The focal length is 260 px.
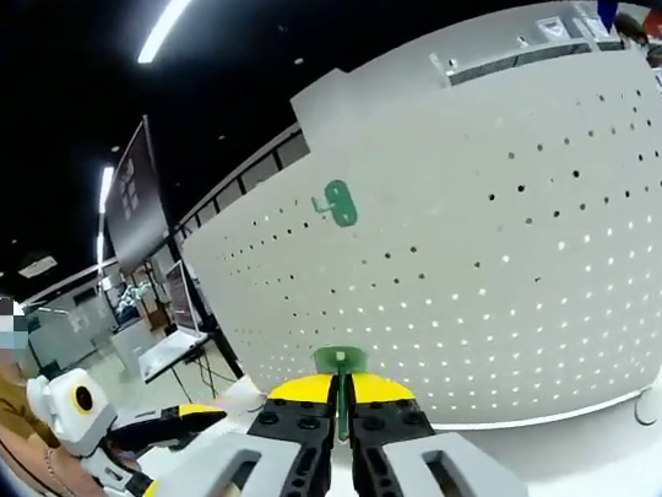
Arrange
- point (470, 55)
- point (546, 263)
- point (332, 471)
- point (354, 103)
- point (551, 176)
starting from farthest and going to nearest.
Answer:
point (354, 103) → point (470, 55) → point (332, 471) → point (546, 263) → point (551, 176)

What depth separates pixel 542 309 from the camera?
0.545 feet

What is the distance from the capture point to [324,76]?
2.494 meters

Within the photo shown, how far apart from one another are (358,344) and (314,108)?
2.953 meters

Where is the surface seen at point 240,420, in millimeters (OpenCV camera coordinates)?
(-189, 354, 427)

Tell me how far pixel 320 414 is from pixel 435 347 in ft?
0.665

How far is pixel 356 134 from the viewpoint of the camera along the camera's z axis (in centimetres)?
21.1

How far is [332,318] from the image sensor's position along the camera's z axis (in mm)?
297

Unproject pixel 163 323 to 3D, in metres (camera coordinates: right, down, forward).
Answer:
(-3.354, 1.478, 4.246)

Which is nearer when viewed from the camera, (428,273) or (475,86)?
(475,86)

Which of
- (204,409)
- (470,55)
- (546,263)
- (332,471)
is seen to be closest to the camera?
(546,263)

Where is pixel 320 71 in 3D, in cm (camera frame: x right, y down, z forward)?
(-12.9, -197.7, 241.5)

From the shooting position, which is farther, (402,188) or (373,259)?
(373,259)

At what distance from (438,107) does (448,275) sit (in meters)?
0.141

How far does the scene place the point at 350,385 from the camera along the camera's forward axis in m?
0.100

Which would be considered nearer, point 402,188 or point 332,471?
point 402,188

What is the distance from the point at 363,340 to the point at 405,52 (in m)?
2.936

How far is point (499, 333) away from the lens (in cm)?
19.5

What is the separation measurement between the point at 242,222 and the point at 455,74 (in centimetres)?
209.9

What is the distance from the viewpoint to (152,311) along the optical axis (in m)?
4.261

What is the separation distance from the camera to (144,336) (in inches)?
121.01

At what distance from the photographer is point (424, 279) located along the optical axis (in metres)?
0.221

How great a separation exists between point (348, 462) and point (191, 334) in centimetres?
70.6
